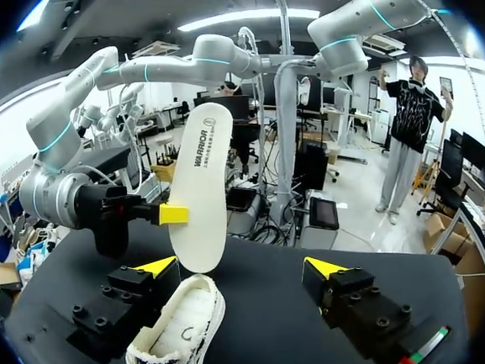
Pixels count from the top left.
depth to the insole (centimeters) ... 23.5
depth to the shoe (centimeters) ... 18.5
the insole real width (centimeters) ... 7.3
